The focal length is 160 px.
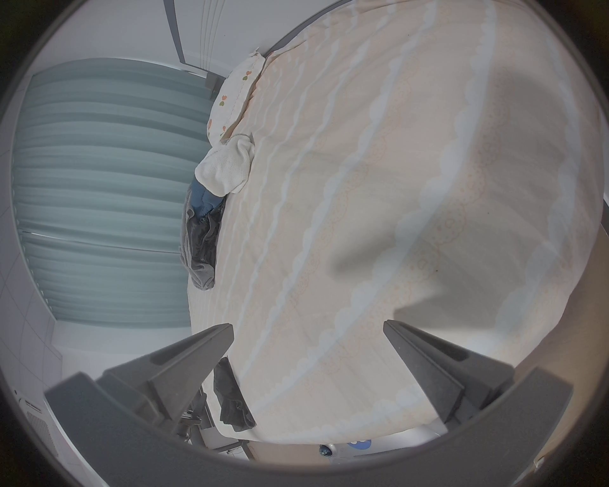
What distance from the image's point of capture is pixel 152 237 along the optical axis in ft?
4.27

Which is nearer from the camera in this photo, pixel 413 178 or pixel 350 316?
pixel 413 178

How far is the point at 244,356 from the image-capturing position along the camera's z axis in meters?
0.28

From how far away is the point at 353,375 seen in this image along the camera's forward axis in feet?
0.36

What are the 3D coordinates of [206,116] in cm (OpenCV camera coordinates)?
(-81.3, -106.4, 101.8)

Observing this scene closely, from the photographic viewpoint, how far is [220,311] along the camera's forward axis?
1.363ft

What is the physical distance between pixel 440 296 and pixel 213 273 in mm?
545

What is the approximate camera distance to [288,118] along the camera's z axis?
0.741ft

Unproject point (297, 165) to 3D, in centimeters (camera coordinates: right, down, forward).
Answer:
(-0.9, -9.8, 19.2)

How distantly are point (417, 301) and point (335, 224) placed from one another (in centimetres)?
8.8

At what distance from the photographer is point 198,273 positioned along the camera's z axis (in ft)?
1.49

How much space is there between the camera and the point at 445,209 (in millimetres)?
77

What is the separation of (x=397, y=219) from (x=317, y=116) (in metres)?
0.17

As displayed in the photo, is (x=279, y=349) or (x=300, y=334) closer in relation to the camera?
(x=300, y=334)

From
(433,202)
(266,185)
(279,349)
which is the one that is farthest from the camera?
(266,185)

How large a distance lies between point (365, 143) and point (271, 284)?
0.20 metres

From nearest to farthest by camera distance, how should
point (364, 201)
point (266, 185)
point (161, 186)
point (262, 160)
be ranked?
point (364, 201)
point (266, 185)
point (262, 160)
point (161, 186)

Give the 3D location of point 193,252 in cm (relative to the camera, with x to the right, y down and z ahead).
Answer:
(-33.1, 2.4, 43.5)

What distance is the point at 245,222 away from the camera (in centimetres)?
30.8

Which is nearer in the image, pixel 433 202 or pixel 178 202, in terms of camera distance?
pixel 433 202

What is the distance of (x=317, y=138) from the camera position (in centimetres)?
16.8

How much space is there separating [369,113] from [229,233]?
377mm

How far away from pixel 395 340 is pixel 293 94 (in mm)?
356
